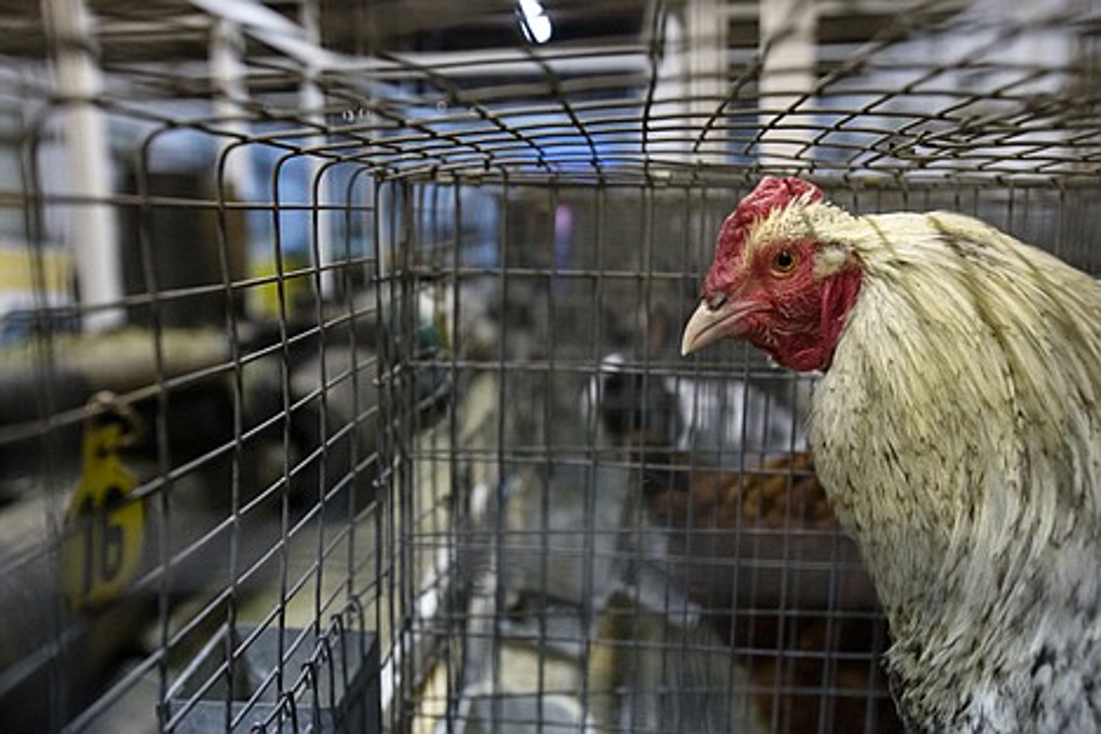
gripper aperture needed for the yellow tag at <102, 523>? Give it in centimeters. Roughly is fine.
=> My estimate is 3 cm.
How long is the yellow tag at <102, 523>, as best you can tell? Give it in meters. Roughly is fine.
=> Around 0.07 m long.
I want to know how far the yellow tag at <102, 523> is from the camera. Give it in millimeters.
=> It's roughly 502 mm from the lens.
